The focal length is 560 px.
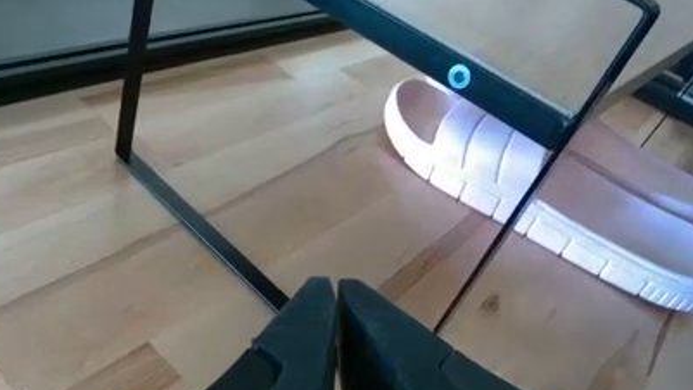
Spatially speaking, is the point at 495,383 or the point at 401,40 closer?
the point at 495,383

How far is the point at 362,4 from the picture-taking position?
21.9 cm

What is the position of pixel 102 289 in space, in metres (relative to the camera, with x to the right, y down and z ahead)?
(-0.114, 0.044, 0.251)

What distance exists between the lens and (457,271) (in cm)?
33.9

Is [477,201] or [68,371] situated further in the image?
[477,201]

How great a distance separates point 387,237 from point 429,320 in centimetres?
6.3

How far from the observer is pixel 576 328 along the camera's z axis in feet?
1.083

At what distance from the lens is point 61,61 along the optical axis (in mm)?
377

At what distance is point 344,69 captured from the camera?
502 mm

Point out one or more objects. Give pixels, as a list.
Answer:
- light pink slide (491, 154)

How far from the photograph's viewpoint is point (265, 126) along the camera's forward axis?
1.319ft

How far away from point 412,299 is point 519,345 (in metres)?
0.060

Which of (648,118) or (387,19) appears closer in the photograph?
(387,19)

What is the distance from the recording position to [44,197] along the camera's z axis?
0.935ft

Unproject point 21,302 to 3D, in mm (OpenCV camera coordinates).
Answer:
(-144, 48, 233)

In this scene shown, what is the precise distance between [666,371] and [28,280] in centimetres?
33.5

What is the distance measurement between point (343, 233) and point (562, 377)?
13.8 centimetres

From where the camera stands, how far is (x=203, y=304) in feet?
0.855
